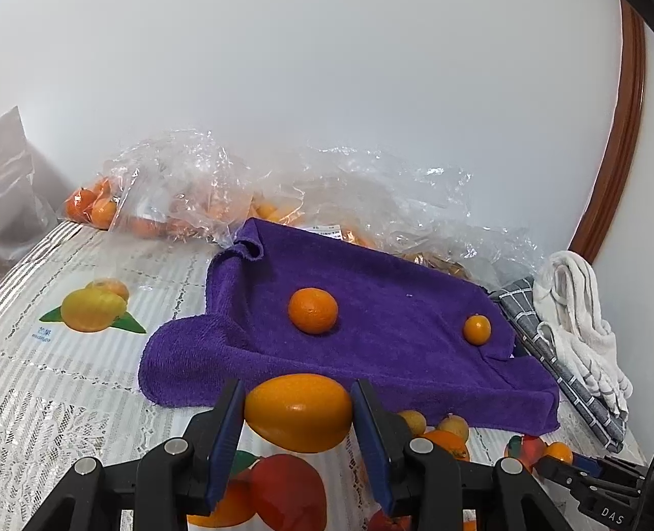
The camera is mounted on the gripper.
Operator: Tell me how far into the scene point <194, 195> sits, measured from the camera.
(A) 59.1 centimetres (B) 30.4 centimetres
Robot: B
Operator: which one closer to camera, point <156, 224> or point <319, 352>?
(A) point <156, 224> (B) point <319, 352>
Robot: B
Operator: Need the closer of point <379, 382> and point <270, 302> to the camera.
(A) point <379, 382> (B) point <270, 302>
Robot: A
